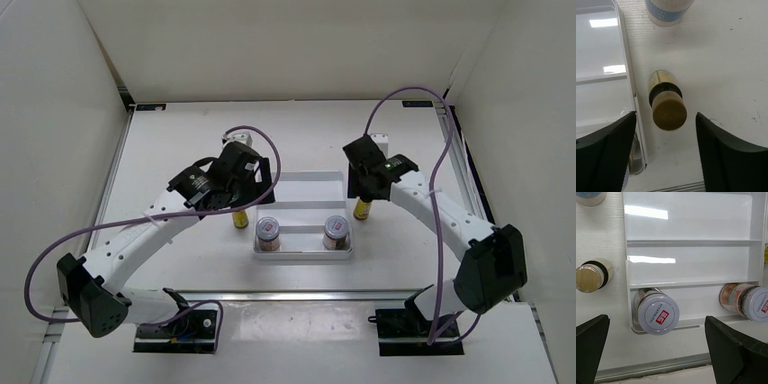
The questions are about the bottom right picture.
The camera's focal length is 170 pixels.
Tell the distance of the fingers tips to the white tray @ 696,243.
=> 9.6in
